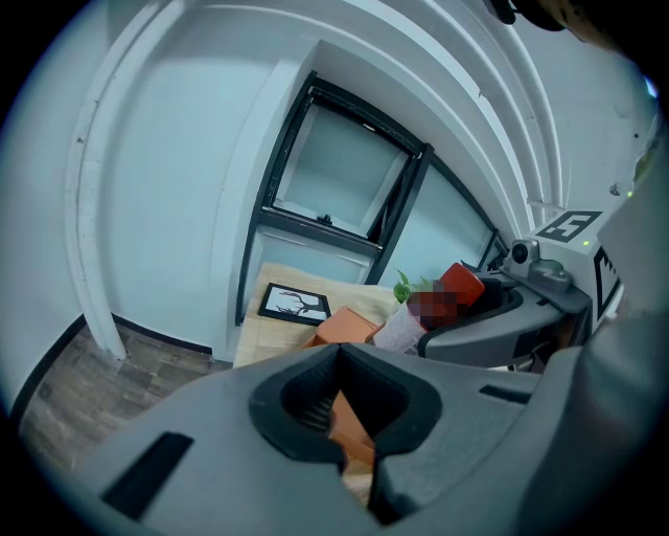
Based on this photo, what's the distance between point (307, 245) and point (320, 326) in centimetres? Approximately 78.9 cm
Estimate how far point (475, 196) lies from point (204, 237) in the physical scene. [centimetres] Approximately 216.3 cm
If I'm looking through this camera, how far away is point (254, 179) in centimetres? Approximately 59.5 cm
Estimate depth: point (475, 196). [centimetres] Approximately 121.4 cm
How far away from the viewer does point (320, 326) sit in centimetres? Approximately 30.5 cm
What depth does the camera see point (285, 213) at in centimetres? Approximately 91.3 cm
